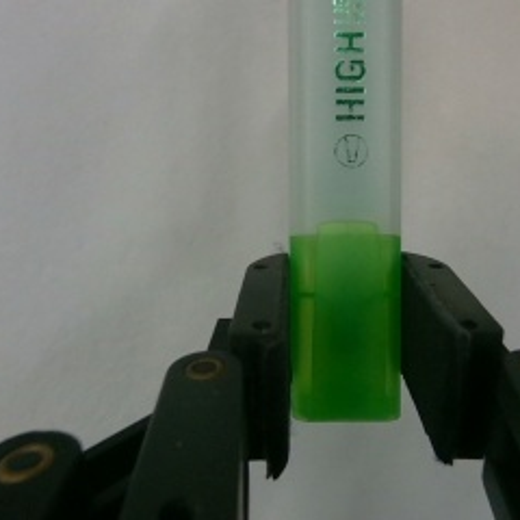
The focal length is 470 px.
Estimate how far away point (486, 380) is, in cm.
6.9
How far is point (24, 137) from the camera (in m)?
0.143
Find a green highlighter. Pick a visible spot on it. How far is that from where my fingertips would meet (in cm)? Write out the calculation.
Where the fingertips would meet: pixel (345, 291), depth ~ 11.4 cm
Green highlighter: pixel (345, 217), depth ~ 8.6 cm
Ahead = object depth - fingertip depth = 8.6 - 11.4 = -2.8 cm
Right of the fingertips ~ -0.2 cm
Down from the fingertips ~ -1.5 cm
Straight-line distance = sqrt(ahead**2 + right**2 + down**2) = sqrt((-2.8)**2 + (-0.2)**2 + (-1.5)**2) = 3.2 cm
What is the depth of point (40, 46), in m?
0.146
